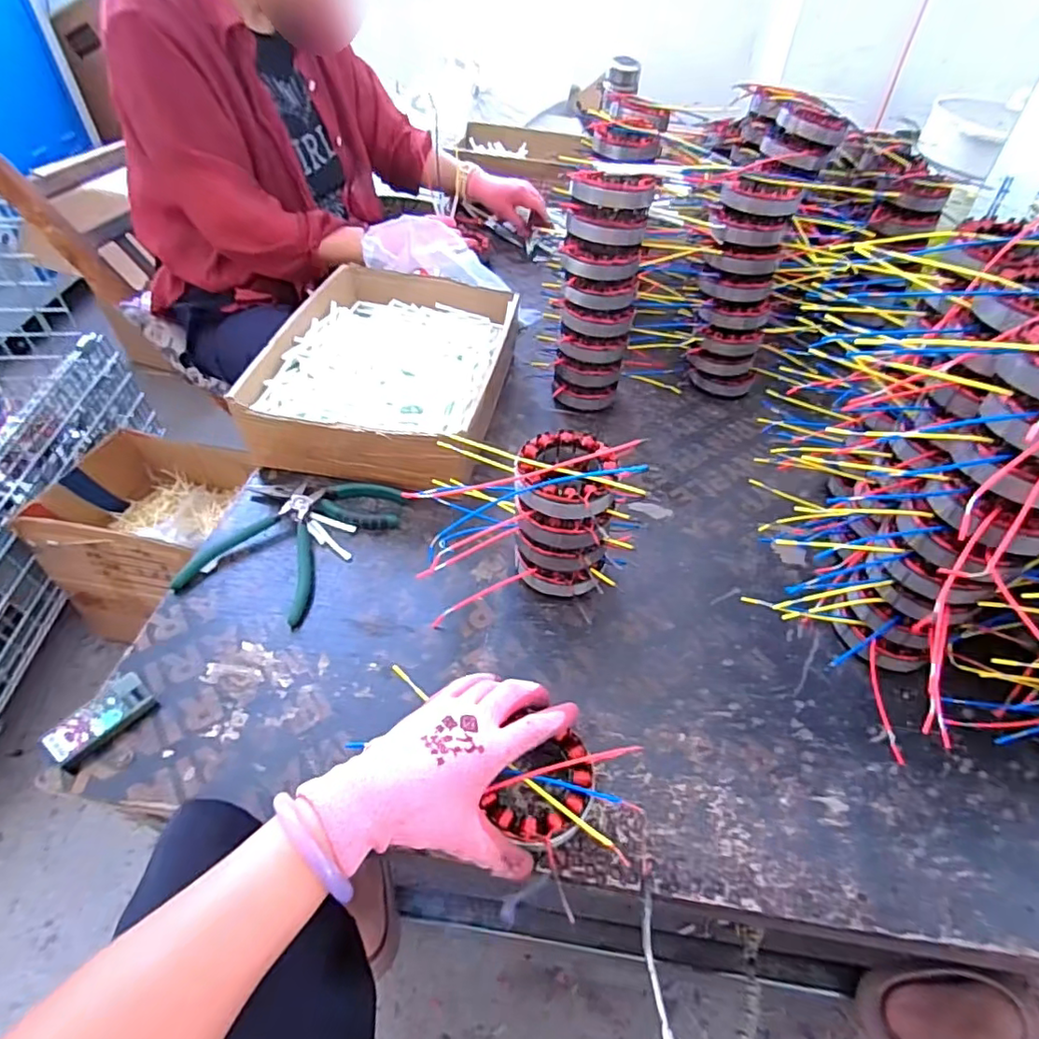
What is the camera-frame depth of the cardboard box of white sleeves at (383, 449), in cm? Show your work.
Edge pixels: (231, 386), (504, 386)
Real size parallel to the image plane ~ 32.8 cm
Apparent size = 504 - 231 = 273 px
Focal length ~ 580 px
Depth = focal length * real size / apparent size = 580 * 32.8 / 273 = 69.7 cm
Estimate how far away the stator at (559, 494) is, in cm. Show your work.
Edge pixels: (517, 466), (617, 466)
Real size parallel to the image plane ~ 8.4 cm
Apparent size = 617 - 517 = 100 px
Depth = focal length * real size / apparent size = 580 * 8.4 / 100 = 48.7 cm
